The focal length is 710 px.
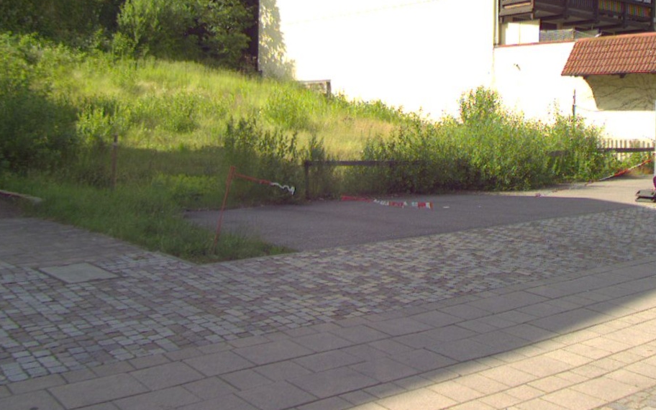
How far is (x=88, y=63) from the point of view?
31.7 metres

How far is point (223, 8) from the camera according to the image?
4238 centimetres

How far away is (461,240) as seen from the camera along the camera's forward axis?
30.3 ft

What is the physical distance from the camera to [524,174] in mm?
17718

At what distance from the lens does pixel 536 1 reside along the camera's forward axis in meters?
29.3

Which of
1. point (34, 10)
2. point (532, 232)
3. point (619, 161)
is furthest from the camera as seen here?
point (34, 10)

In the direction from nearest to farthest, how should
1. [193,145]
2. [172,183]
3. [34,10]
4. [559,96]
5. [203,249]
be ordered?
[203,249] → [172,183] → [193,145] → [559,96] → [34,10]

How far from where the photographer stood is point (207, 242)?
812 cm

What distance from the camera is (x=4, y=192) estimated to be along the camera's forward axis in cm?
1122

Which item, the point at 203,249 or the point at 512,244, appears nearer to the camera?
the point at 203,249

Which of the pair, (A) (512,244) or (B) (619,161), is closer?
(A) (512,244)

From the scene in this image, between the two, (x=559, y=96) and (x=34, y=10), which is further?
(x=34, y=10)

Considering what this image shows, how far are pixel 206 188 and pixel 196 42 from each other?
31977 millimetres

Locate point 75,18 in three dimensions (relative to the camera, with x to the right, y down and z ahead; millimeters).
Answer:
(-13895, -9884, 38784)

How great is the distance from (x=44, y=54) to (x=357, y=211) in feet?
77.3

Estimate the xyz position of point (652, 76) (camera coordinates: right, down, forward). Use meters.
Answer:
(11.94, -4.54, 25.75)

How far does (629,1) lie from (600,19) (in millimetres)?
1714

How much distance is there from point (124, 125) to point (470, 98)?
12376 mm

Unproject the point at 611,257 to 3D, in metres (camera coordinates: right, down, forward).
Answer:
(3.34, 0.59, 8.42)

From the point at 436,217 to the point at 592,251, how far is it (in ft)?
10.1

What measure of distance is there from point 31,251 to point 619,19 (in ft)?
101

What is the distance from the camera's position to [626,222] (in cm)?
1116

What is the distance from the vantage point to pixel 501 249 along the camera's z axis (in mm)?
8810
